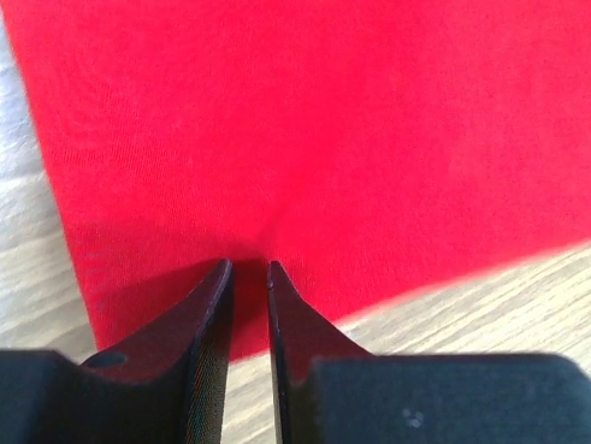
Find the distance between the spot at pixel column 559, row 190 and the spot at pixel column 457, row 1.
1: 17 centimetres 2: 9 centimetres
-> 2
What distance is the spot at pixel column 457, row 1 from the camera at?
1: 16 centimetres 2: 10 centimetres
-> 1
Please give distance of the spot at pixel column 583, row 104 from the spot at pixel column 496, row 355.
1: 6 centimetres 2: 11 centimetres 3: 20 centimetres
-> 3
Tell me: the spot at pixel column 496, row 355 or the spot at pixel column 559, row 190, which is nearer the camera?
1: the spot at pixel column 496, row 355 2: the spot at pixel column 559, row 190
-> 1
Say which is more distant from the camera: the spot at pixel column 587, row 301 or the spot at pixel column 264, row 286.
1: the spot at pixel column 587, row 301 2: the spot at pixel column 264, row 286
-> 1
Estimate the camera's range to the spot at pixel column 583, row 104.
1: 12 centimetres 2: 31 centimetres 3: 20 centimetres
-> 3
Distance of the spot at pixel column 473, row 297 from the lens?
1: 21 centimetres 2: 14 centimetres
-> 1
